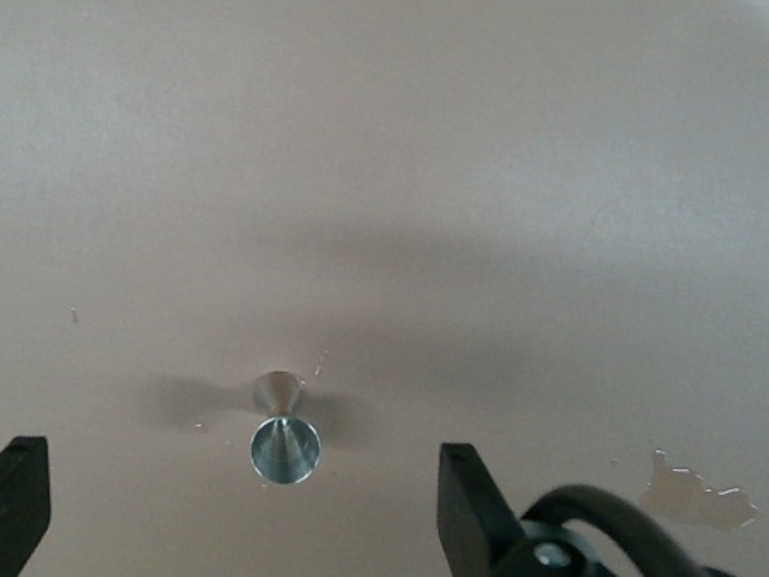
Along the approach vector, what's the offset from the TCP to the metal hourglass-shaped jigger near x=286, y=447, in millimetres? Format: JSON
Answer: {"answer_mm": 296}
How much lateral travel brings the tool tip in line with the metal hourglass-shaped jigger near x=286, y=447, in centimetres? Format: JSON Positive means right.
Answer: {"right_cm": 1.0}
